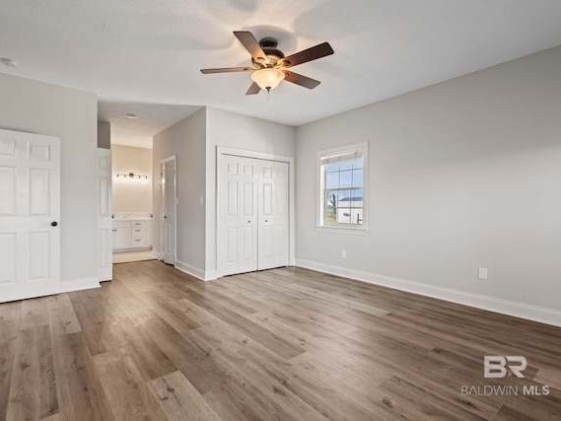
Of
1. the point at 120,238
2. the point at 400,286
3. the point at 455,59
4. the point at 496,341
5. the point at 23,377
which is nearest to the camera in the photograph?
the point at 23,377

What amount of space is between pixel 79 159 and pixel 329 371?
4.12m

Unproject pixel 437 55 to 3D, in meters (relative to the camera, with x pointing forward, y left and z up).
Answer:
(3.21, -1.65, 1.64)

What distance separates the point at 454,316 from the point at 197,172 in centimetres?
407

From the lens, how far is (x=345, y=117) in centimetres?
506

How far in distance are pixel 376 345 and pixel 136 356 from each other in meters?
1.98

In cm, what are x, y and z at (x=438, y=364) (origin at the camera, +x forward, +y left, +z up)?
(231, -119, -117)

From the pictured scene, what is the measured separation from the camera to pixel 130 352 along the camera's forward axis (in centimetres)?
233

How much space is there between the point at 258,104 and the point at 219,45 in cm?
174

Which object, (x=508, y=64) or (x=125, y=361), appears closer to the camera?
(x=125, y=361)

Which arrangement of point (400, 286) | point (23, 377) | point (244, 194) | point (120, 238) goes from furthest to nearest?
point (120, 238) → point (244, 194) → point (400, 286) → point (23, 377)

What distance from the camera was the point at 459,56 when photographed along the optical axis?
324 cm

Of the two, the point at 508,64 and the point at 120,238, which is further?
the point at 120,238

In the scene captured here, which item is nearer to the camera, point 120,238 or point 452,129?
point 452,129

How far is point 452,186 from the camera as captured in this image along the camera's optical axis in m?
3.84

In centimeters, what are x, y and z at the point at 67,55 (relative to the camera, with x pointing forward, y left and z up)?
(304, 227, 164)

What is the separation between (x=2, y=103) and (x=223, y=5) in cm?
317

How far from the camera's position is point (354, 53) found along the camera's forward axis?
3.14 m

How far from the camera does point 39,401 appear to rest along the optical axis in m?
1.73

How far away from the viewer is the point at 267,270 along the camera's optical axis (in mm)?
5451

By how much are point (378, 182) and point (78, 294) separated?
14.9ft

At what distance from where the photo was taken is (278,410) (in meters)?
1.73

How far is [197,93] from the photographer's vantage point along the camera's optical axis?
4134mm
